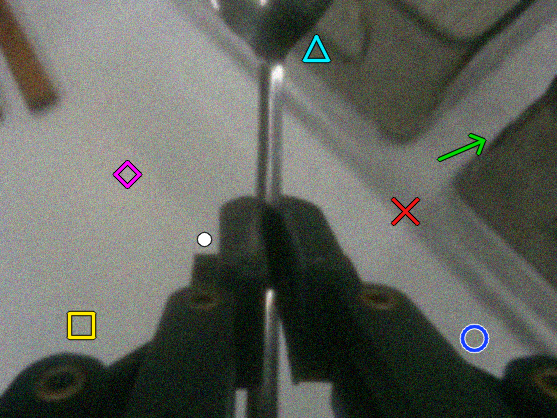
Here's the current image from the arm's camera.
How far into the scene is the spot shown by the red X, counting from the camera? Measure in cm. Around 19.7 cm.
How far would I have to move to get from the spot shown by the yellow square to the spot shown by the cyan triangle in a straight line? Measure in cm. Close to 16.5 cm.
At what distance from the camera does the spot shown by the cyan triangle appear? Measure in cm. About 19.3 cm from the camera.
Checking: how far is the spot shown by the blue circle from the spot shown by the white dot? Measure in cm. Just about 12.0 cm.
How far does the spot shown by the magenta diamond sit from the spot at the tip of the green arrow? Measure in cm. The distance is about 16.8 cm.
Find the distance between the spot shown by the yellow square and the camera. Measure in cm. It's about 18.5 cm away.
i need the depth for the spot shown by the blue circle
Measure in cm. The camera is 18.3 cm from the spot shown by the blue circle.
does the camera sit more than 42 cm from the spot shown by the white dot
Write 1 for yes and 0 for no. 0
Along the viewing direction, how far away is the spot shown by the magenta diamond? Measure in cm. Around 20.3 cm.
